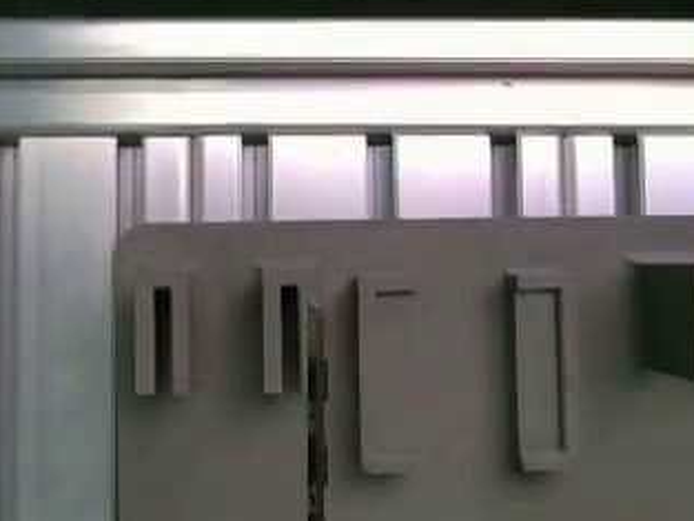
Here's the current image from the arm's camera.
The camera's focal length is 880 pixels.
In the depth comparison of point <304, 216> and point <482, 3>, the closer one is point <304, 216>.
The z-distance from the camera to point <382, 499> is 273 millimetres.
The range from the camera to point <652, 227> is 284 millimetres.
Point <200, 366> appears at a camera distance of 267 millimetres.
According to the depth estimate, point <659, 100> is 291 millimetres from the camera.
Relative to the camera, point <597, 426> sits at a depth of 281 millimetres.
